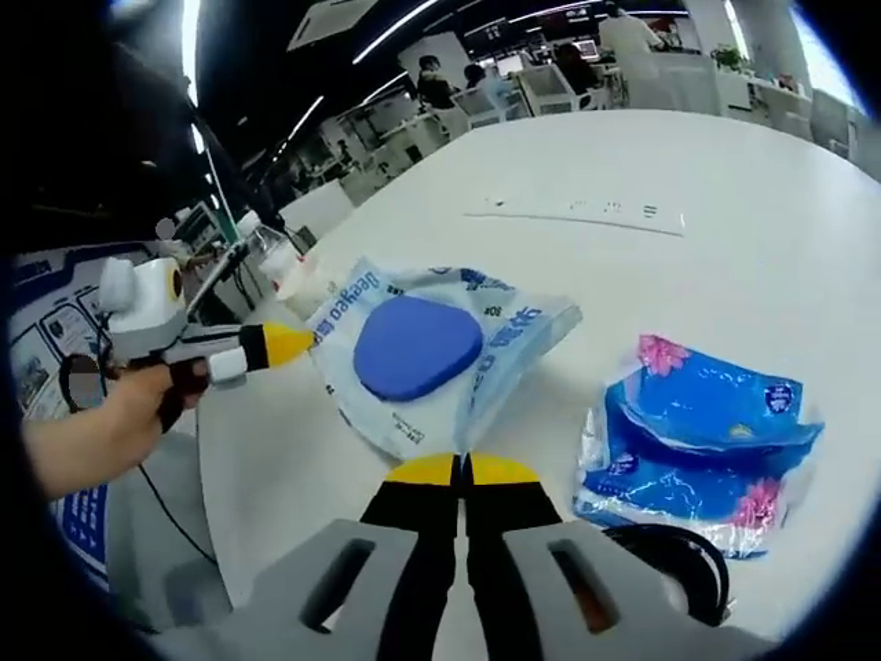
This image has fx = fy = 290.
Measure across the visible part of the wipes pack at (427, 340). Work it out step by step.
Physical span ≈ 12.3 cm
Opposite edges: (354, 427), (483, 274)
Apparent span = √((483 - 354)² + (427 - 274)²) = 200 px
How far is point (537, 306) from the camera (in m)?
0.131
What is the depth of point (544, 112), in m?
1.992
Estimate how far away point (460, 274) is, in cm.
18.7
